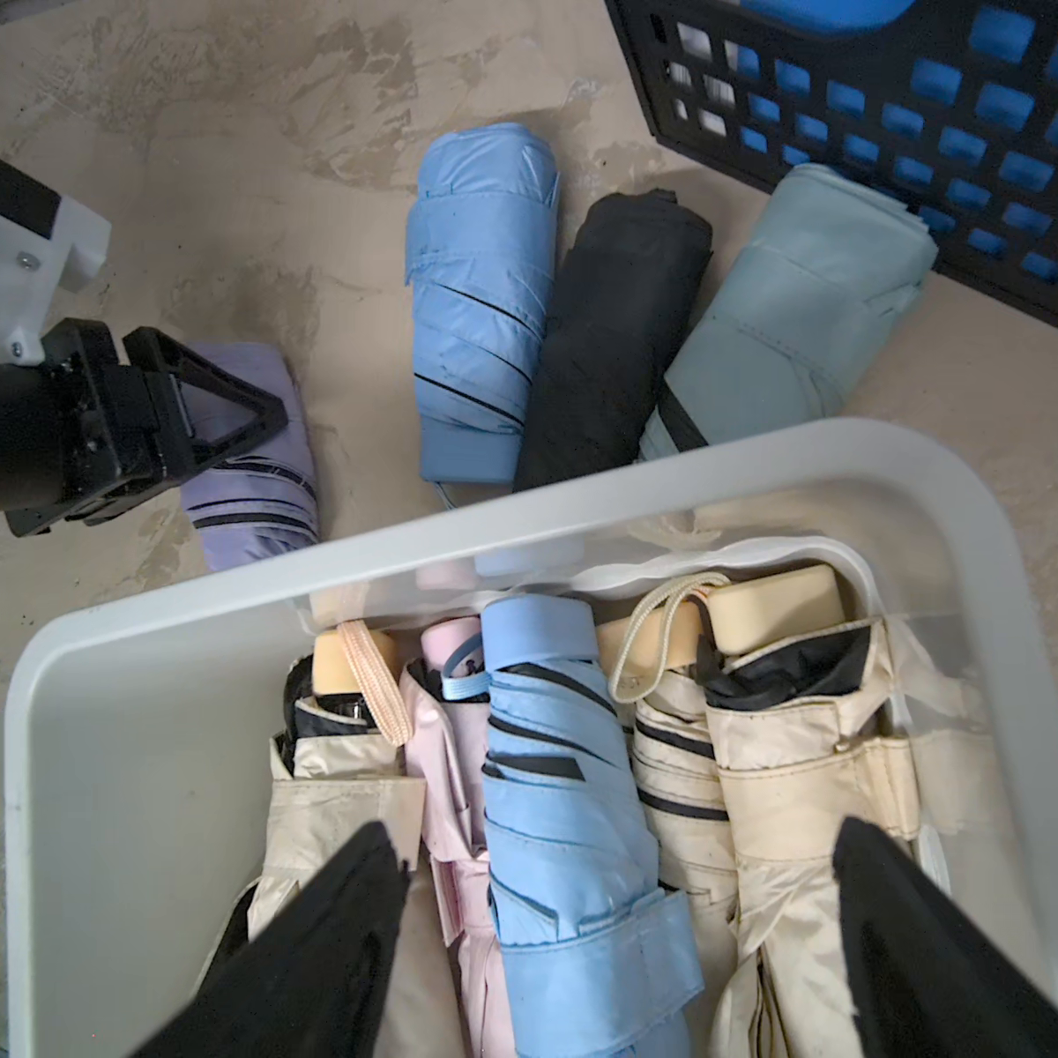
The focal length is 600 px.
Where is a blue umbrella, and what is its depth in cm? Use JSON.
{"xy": [594, 931], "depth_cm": 18.4}
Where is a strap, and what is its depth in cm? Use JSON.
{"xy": [389, 711], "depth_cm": 23.2}
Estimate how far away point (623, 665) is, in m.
0.246
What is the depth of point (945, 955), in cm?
6.7
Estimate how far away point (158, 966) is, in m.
0.209
